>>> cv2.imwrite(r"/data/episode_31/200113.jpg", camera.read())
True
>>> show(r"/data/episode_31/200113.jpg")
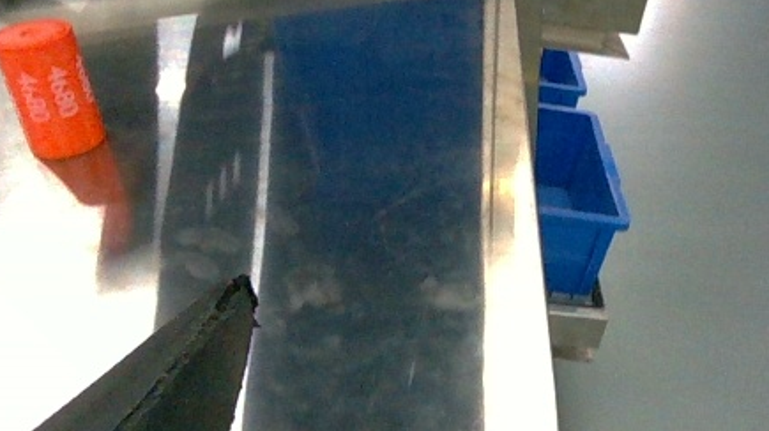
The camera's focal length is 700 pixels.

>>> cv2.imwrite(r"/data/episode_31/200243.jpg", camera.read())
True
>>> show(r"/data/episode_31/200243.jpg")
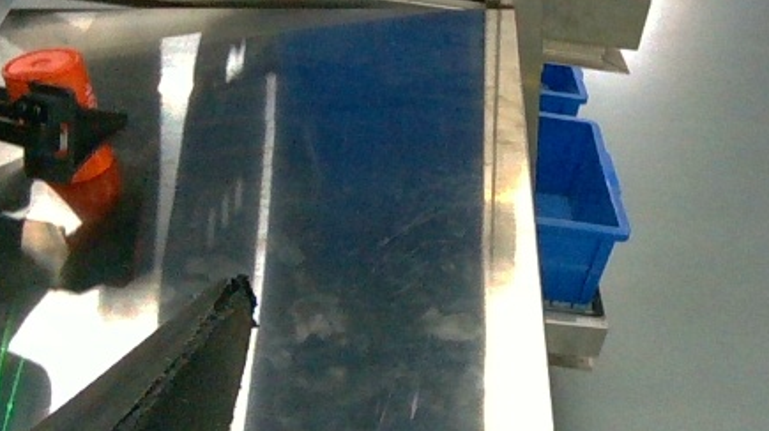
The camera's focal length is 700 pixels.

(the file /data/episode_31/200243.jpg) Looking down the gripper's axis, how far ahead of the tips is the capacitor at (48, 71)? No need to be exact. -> Around 33 centimetres
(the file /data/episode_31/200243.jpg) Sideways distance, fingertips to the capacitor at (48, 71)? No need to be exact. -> Left: 28 centimetres
